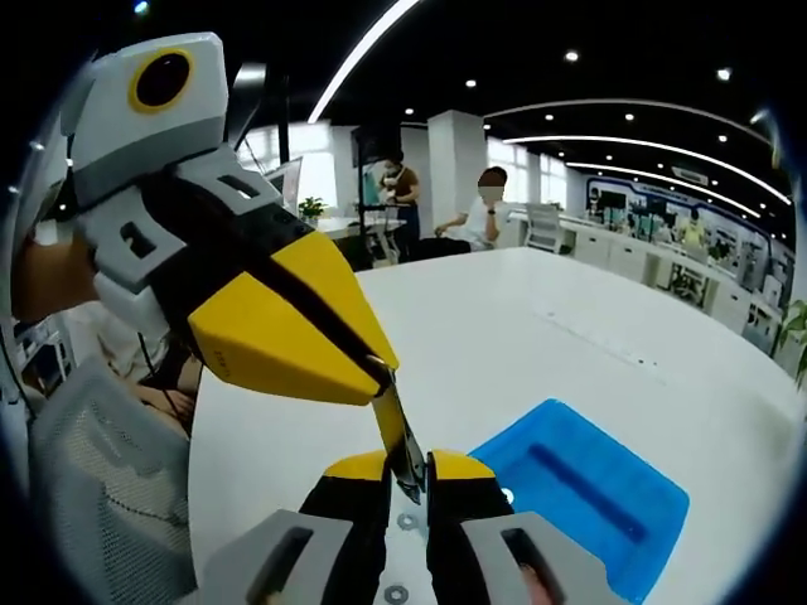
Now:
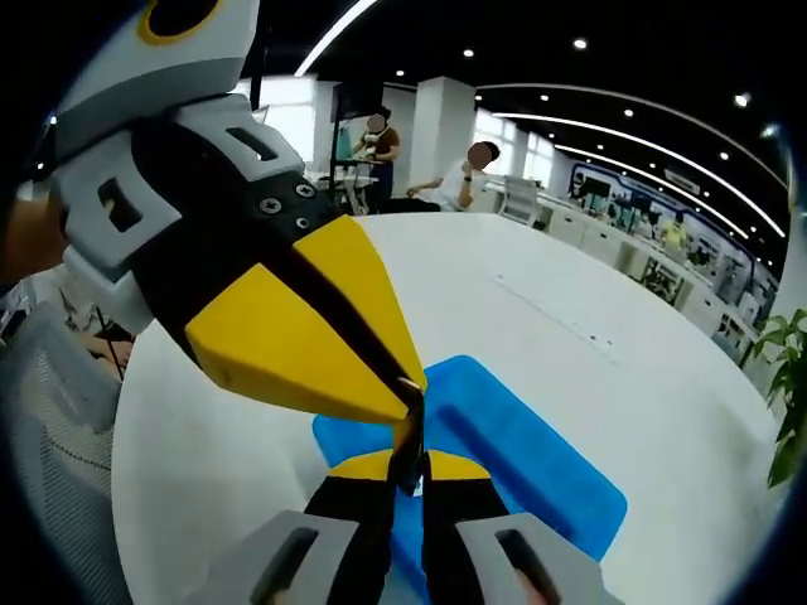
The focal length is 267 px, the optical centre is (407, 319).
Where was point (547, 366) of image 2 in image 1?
[606, 395]
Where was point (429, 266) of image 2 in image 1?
[484, 312]
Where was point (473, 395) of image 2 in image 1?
[558, 432]
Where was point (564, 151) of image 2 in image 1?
[576, 168]
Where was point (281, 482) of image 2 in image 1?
[397, 533]
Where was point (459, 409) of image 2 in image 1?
[546, 444]
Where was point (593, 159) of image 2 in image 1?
[604, 171]
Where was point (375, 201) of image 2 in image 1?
[405, 243]
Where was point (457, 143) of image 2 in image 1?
[472, 175]
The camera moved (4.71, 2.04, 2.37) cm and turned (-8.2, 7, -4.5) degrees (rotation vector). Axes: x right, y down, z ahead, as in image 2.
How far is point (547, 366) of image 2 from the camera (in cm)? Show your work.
Match in image 1: (606, 395)
Lens distortion: too large to triangulate
Estimated depth ≈ 26.4 cm
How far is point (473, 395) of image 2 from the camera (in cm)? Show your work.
Match in image 1: (558, 432)
Lens distortion: too large to triangulate
Estimated depth ≈ 18.3 cm
